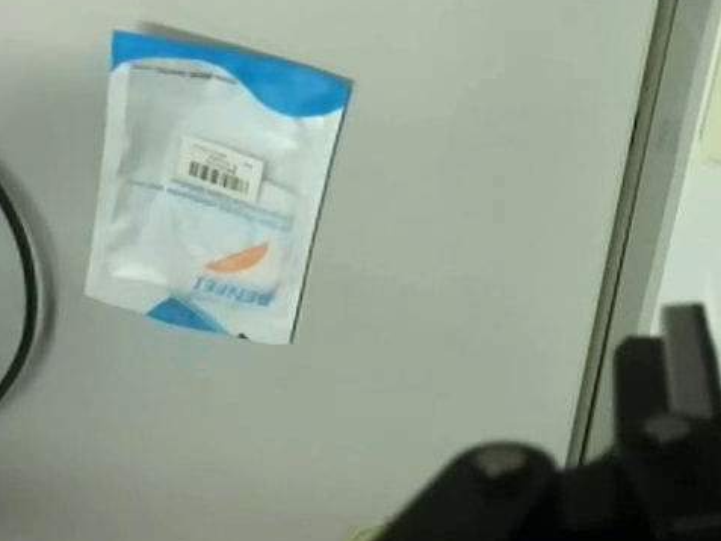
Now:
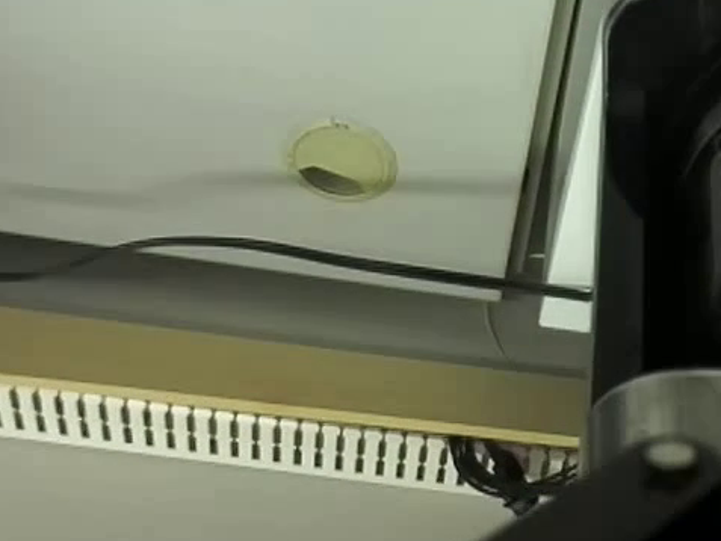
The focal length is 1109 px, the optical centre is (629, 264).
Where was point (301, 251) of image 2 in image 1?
out of view
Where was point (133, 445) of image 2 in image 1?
out of view
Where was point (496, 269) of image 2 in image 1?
out of view
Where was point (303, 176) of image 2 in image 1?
out of view
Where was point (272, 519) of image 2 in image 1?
out of view
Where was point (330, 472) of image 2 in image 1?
out of view
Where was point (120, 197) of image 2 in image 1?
out of view
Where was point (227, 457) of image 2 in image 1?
out of view
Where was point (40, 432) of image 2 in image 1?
out of view
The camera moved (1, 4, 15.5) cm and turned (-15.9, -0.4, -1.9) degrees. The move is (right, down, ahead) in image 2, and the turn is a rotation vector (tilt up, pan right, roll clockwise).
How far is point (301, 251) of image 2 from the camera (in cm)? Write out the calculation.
Match in image 1: out of view, so can't triangulate
Depth by eye ≈ 75.9 cm
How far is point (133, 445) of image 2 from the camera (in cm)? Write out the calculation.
Match in image 1: out of view, so can't triangulate
Depth by eye ≈ 69.6 cm
